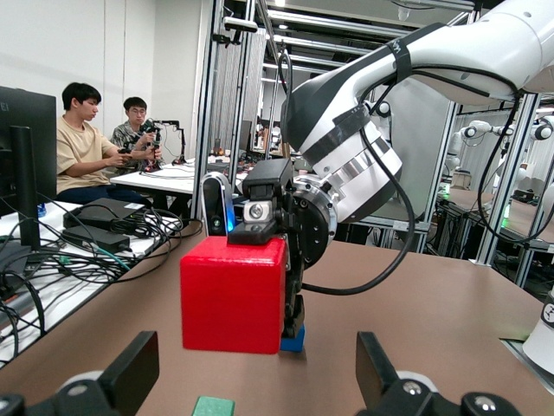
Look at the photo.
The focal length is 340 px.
The camera sees the spot at pixel (374, 371) at a depth of 119 millimetres.
The picture puts the spot at pixel (351, 81) at a depth of 424 millimetres.
Measured from the camera, the farther of the spot at pixel (338, 377) and the spot at pixel (389, 81) is the spot at pixel (338, 377).
